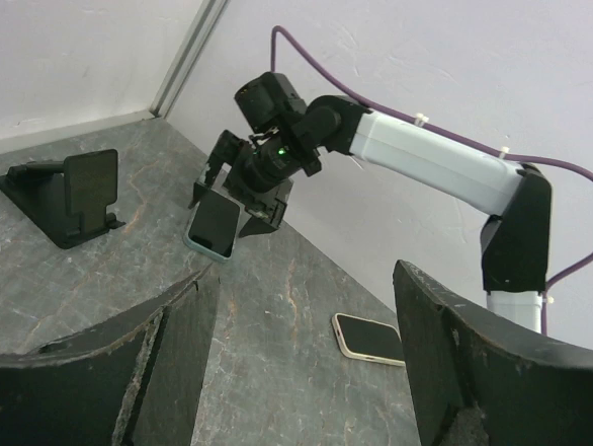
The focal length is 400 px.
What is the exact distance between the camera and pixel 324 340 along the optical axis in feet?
1.962

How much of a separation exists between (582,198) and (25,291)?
786 millimetres

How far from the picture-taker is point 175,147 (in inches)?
28.57

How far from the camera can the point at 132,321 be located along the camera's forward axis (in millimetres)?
91

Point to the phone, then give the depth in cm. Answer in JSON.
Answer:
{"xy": [368, 339], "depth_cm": 64.7}

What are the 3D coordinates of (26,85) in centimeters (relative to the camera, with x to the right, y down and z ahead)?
(-33.5, -17.1, 49.8)

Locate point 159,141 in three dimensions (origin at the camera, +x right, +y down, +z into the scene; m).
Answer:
(-0.242, -0.144, 0.708)

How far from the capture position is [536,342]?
0.074m

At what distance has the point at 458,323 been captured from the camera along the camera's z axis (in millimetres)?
86

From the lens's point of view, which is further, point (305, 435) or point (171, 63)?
point (171, 63)

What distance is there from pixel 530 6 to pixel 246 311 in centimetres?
60.4

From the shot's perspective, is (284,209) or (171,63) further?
(171,63)

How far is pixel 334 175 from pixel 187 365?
0.662 metres

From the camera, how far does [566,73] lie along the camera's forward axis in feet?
1.899

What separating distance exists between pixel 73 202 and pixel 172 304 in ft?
1.257

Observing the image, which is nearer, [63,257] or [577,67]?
[63,257]

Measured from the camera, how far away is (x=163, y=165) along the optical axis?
26.10 inches

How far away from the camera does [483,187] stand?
0.410 metres
